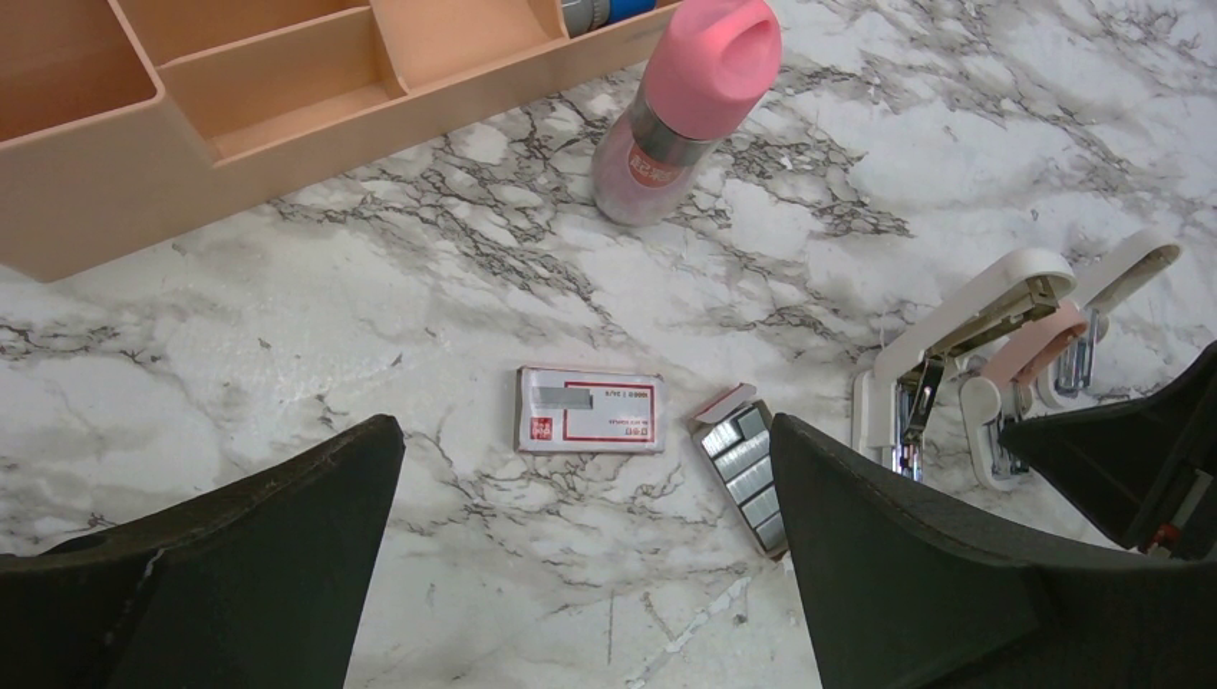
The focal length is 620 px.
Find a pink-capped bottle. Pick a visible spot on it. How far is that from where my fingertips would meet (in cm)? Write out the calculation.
Where the fingertips would meet: pixel (583, 430), depth: about 14.9 cm
Pink-capped bottle: pixel (712, 68), depth: about 20.2 cm
Forward = object depth - fingertip depth = 20.2 - 14.9 = 5.3 cm
Right of the fingertips: about 3.9 cm
Down from the fingertips: about -11.2 cm
Straight-line distance = sqrt(forward^2 + right^2 + down^2) = sqrt(5.3^2 + 3.9^2 + (-11.2)^2) = 13.0 cm
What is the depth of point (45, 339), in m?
0.246
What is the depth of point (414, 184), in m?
0.298
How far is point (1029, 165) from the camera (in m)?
0.415
